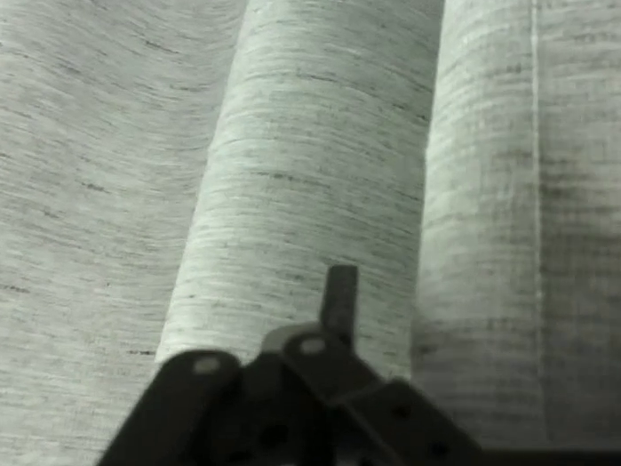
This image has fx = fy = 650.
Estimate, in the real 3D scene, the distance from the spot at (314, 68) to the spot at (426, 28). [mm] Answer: 58
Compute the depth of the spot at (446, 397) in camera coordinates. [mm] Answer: 139
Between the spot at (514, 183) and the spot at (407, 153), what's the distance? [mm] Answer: 124
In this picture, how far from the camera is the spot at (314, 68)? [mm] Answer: 271
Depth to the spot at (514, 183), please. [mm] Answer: 142
